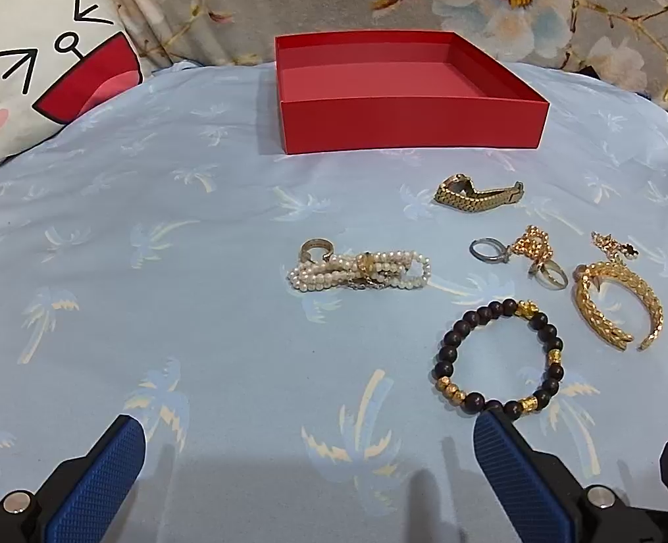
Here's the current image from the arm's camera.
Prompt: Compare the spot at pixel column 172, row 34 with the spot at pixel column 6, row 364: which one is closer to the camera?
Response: That's the spot at pixel column 6, row 364.

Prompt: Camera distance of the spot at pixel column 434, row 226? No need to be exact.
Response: Close to 242 mm.

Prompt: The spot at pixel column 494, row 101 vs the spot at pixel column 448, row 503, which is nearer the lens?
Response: Looks like the spot at pixel column 448, row 503.

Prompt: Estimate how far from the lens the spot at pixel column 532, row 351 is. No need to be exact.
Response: Around 167 mm.

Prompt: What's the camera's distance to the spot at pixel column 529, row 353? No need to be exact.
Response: Estimated at 167 mm.

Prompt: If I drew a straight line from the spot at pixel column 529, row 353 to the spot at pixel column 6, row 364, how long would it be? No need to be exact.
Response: Just about 261 mm.

